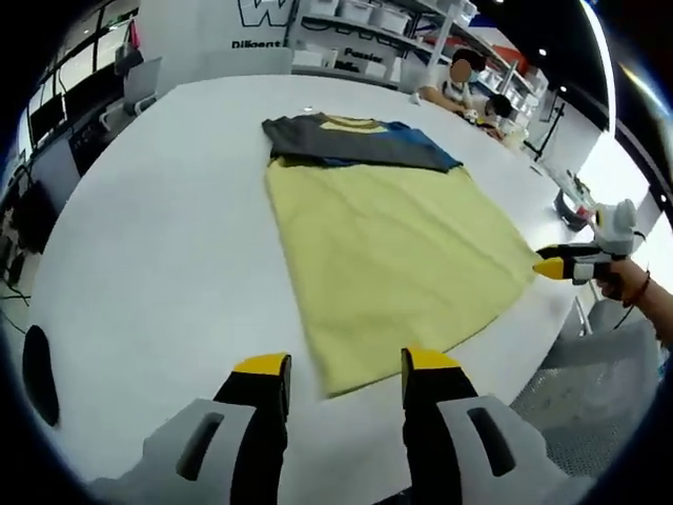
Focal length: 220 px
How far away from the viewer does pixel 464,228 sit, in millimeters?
249
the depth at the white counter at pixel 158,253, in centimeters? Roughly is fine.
14
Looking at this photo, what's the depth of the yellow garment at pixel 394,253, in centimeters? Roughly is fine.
20
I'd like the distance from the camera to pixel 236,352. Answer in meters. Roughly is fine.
0.12
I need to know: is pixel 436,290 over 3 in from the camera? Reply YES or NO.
YES
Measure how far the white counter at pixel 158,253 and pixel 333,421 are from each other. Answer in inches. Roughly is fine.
7
